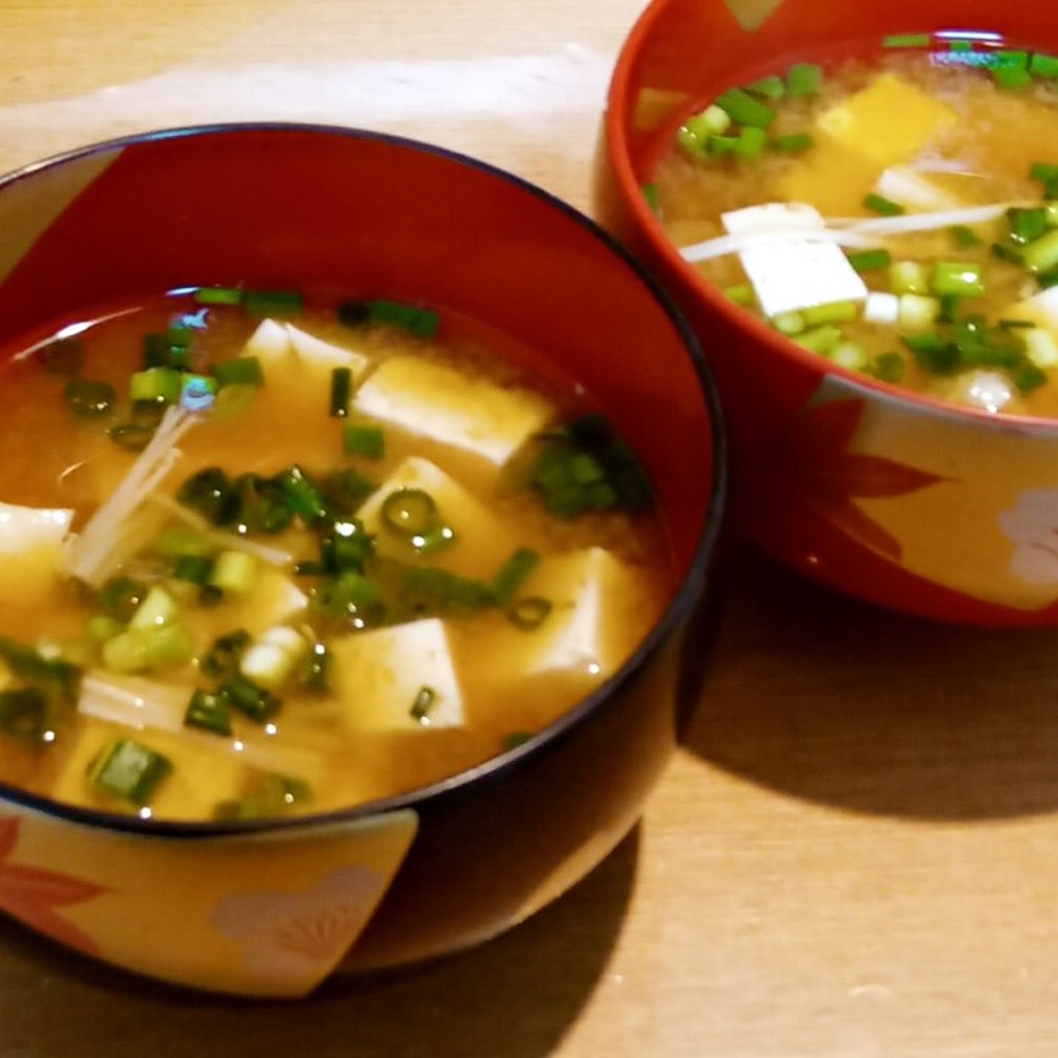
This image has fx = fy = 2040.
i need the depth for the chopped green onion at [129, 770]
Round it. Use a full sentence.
From where the picture was taken, the chopped green onion at [129, 770] is about 0.24 m away.
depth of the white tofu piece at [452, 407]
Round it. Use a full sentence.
The white tofu piece at [452, 407] appears at a camera distance of 0.30 m.
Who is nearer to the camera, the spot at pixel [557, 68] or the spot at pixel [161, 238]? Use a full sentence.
Looking at the spot at pixel [557, 68] and the spot at pixel [161, 238], the camera sits closer to the spot at pixel [161, 238].
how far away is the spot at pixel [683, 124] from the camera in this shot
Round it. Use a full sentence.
The spot at pixel [683, 124] is at a depth of 0.34 m.
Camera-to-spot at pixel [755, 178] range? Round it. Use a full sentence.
The photo places the spot at pixel [755, 178] at a depth of 0.34 m.
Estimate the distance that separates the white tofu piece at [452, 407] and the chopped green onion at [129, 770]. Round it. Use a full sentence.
The segment joining the white tofu piece at [452, 407] and the chopped green onion at [129, 770] has a length of 0.08 m.
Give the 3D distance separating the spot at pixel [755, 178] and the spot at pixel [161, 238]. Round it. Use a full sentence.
A string stretched from the spot at pixel [755, 178] to the spot at pixel [161, 238] would measure 0.10 m.
